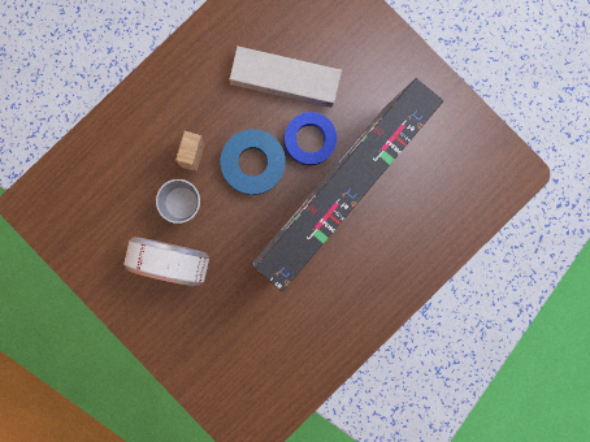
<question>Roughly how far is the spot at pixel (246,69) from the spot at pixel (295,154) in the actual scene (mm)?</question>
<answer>Roughly 105 mm</answer>
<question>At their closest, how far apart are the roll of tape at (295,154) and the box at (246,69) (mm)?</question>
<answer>Roughly 12 mm</answer>
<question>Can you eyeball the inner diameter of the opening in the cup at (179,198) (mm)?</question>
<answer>Roughly 43 mm</answer>
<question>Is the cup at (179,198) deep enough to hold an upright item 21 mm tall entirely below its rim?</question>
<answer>Yes</answer>
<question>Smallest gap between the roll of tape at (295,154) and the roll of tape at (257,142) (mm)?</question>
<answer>Roughly 4 mm</answer>
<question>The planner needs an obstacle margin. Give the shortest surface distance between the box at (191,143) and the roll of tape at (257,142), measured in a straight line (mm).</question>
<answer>Roughly 21 mm</answer>
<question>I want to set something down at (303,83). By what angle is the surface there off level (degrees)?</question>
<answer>Roughly 0 degrees</answer>
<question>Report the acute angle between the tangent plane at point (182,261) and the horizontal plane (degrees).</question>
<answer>Roughly 27 degrees</answer>
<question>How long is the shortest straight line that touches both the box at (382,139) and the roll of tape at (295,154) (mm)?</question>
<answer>Roughly 11 mm</answer>
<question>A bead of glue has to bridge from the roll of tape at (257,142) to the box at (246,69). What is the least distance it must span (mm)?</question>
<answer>Roughly 44 mm</answer>
